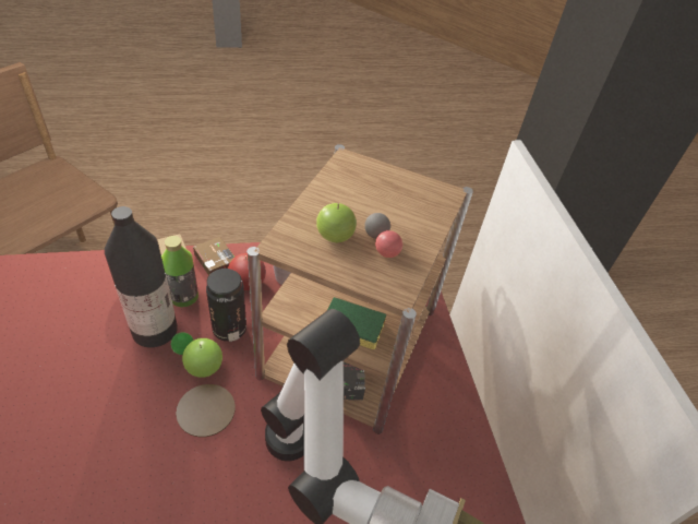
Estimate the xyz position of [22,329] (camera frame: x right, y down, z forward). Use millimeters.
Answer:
(-639, 131, 1066)

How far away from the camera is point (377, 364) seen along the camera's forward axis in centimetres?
87.3

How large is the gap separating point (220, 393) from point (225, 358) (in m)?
0.079

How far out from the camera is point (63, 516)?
0.840 m

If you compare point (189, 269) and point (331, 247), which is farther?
point (189, 269)

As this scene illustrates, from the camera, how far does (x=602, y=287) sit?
925 millimetres

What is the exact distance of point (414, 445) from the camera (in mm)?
971

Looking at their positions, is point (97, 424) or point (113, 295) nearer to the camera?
point (97, 424)

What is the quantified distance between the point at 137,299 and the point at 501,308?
81.8cm

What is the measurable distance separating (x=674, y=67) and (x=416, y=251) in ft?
4.454

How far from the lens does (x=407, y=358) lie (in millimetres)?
1082

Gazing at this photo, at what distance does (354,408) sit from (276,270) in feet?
1.140

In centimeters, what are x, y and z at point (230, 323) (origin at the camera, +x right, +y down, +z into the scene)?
(-22.7, 11.8, 104.2)

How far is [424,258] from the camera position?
817 millimetres

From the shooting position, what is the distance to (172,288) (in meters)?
1.096

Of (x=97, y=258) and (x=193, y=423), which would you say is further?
(x=97, y=258)

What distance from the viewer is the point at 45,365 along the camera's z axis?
1.016m
